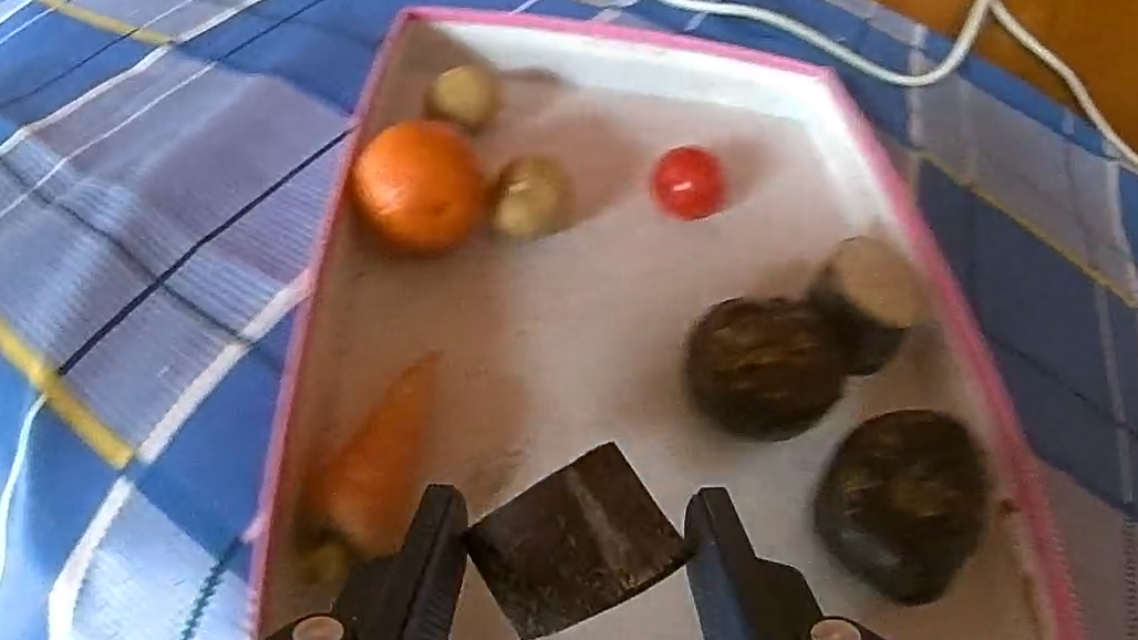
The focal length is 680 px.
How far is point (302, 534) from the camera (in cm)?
12.7
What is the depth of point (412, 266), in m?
0.198
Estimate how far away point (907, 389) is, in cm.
20.2
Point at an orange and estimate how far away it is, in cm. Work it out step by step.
Pixel: (414, 179)
Endpoints: (363, 215), (477, 158)
Size in the image = sqrt((477 - 363)**2 + (215 - 158)**2) = 127 px
True size ~ 3.5 cm
Distance = focal length * true size / size in the image = 680 * 3.5 / 127 = 18.7 cm
